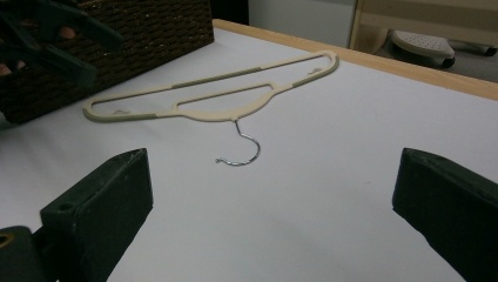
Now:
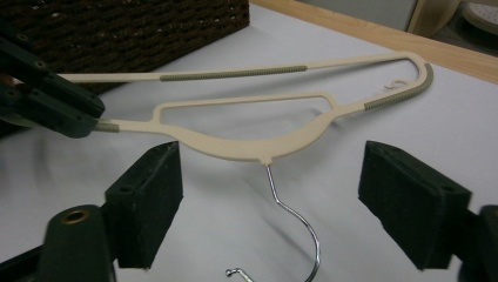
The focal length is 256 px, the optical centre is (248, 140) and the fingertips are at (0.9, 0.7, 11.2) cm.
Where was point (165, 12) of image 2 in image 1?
[155, 31]
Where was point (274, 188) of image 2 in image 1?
[239, 130]
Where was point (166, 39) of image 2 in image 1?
[155, 49]
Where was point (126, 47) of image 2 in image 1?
[129, 54]
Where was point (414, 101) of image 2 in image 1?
[325, 78]
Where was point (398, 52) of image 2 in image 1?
[319, 51]
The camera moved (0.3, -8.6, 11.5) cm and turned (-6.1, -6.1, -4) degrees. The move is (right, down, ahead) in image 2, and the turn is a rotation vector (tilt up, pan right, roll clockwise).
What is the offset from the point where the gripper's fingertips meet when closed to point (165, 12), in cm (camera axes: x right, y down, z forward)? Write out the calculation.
In image 1: (155, 31)
Lens distortion: small
Corrected for the turn = (155, 31) rotated by (6.1, 6.1, 4) degrees = (190, -4)
Shift in x = 190 - 165 = 25 px
Pixels from centre = 190 - 248 = -58 px
Depth = (focal length · move right - pixels from centre · move ahead) / shift = (256 · 0.3 - (-58) · 11.5) / 25 = (76.8 - (-667)) / 25 = 743.8 / 25 = 29.8 cm
Right of the camera ≈ -9.8 cm
Down from the camera ≈ -15.1 cm
Offset = (right, down, depth) - fingertips = (-9.8, -15.1, 29.8) - (0.9, 0.7, 11.2) = (-10.7, -15.8, 18.6) cm
Between the fingers? no
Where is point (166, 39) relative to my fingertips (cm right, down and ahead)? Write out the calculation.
In image 1: (155, 49)
Lens distortion: small
Corrected for the turn = (155, 49) rotated by (6.1, 6.1, 4) degrees = (189, 15)
Shift in y = 15 - 39 = -24 px
Pixels from centre = 15 - 140 = -125 px
Depth = (focal length · move down - pixels from centre · move ahead) / shift = (256 · (-8.6) - (-125) · 11.5) / (-24) = (-2201.6 - (-1437.5)) / (-24) = -764.1 / (-24) = 31.8 cm
Right of the camera ≈ -10.3 cm
Down from the camera ≈ -12.6 cm
Offset = (right, down, depth) - fingertips = (-10.3, -12.6, 31.8) - (0.9, 0.7, 11.2) = (-11.2, -13.3, 20.6) cm
Between the fingers? no
